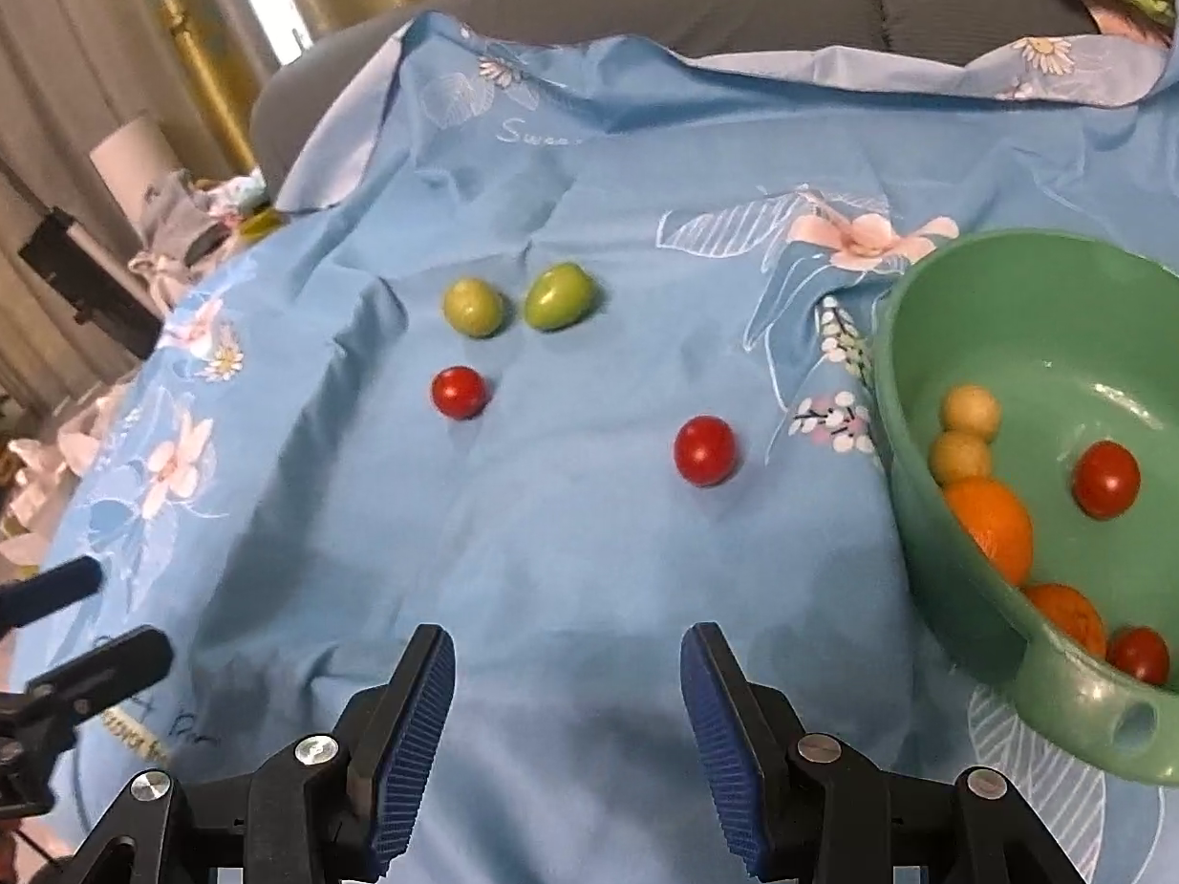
The green bowl or the green fruit at (562,293): which one is nearer the camera?
Answer:
The green bowl
The blue flowered cloth or the red tomato at (705,444): which one is nearer the camera?
Answer:
The red tomato
Could you tell me whether the red tomato at (705,444) would fit into a gap 1.2 centimetres wide? Yes or no?
Answer:
No
Confirm or deny: the green fruit at (562,293) is wider than 2 centimetres. Yes or no?
Answer:
Yes
